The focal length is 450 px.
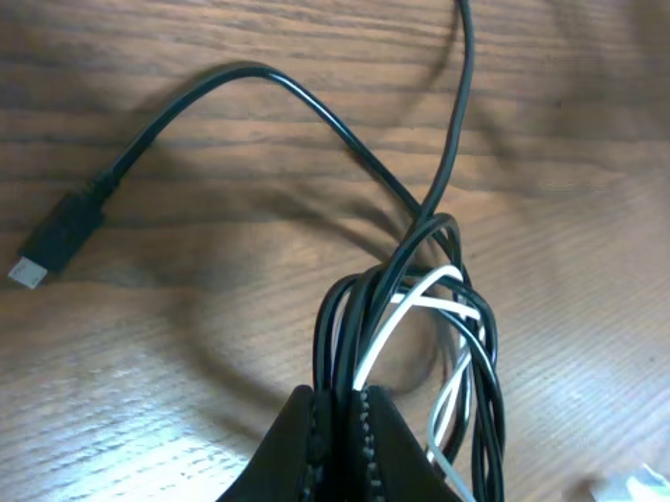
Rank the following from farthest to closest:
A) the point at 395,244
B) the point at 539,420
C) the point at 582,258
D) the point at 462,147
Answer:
1. the point at 582,258
2. the point at 539,420
3. the point at 462,147
4. the point at 395,244

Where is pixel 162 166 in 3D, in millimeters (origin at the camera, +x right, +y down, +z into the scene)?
(-54, -27, 143)

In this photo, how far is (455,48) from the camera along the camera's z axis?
21.9 centimetres

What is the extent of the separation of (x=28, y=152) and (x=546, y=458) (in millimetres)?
268

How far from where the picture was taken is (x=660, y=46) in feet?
1.141

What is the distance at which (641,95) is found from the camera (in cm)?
32.4

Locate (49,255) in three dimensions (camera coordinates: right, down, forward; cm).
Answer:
(-7.8, 0.1, 12.4)

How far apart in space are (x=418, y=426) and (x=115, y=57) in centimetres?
17.7

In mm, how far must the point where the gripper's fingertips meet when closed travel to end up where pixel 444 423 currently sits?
116

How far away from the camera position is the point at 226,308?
5.96 inches

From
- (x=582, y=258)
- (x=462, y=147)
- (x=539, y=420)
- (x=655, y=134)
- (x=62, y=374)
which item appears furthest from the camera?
(x=655, y=134)

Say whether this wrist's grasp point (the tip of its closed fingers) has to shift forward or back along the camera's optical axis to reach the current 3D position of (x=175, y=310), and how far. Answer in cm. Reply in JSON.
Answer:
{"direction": "forward", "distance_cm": 4.7}

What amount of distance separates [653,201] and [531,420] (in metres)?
0.202

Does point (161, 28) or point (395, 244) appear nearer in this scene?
point (161, 28)

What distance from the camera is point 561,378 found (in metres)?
0.251

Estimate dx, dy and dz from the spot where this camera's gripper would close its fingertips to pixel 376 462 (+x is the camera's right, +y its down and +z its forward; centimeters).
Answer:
(0.6, -0.2, -2.7)

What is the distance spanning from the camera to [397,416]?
7.8cm

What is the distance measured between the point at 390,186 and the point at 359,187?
1.5cm

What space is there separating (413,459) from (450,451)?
0.147 meters

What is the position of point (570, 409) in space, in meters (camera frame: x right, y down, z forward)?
(0.134, 0.090, 0.254)

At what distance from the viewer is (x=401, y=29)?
20.0 centimetres

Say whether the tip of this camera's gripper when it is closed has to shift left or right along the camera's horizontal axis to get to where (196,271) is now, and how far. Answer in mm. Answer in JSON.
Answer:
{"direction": "left", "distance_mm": 45}

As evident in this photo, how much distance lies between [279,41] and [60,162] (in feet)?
0.286

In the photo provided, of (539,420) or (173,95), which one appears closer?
(173,95)

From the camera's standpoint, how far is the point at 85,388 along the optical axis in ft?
0.421

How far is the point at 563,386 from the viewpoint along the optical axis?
25.2cm

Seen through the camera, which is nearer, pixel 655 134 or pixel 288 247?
pixel 288 247
